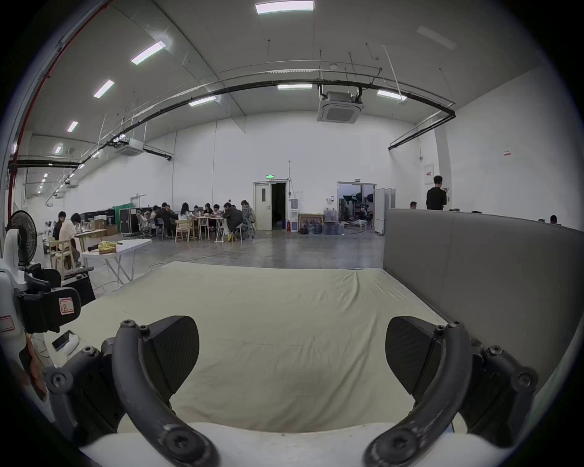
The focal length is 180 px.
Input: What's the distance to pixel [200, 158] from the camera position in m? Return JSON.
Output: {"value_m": 7.06}
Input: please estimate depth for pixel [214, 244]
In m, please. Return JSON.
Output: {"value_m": 4.72}
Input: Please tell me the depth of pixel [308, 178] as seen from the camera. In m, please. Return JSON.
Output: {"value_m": 6.97}
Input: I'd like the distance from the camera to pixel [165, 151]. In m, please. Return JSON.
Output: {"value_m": 6.76}
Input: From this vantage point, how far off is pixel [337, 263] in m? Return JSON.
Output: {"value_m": 3.39}
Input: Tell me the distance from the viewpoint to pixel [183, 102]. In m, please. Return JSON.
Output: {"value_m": 2.96}
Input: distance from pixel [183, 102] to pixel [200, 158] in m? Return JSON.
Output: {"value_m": 4.43}
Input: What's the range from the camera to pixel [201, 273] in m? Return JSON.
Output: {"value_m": 1.26}
